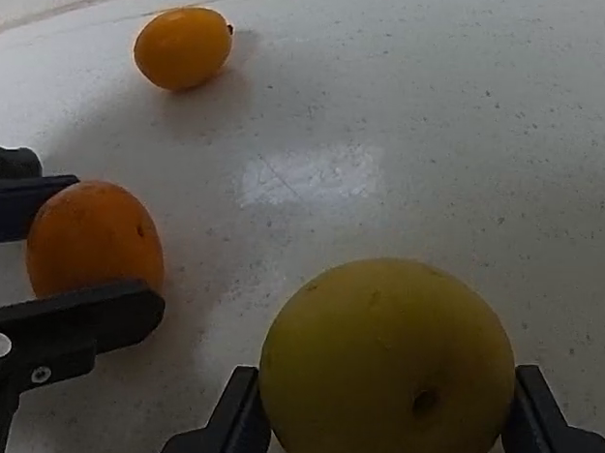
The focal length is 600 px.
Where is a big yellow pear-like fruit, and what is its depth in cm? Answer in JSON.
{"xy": [384, 368], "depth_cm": 9.5}
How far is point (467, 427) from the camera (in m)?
0.099
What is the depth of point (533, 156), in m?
0.178
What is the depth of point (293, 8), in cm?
24.8
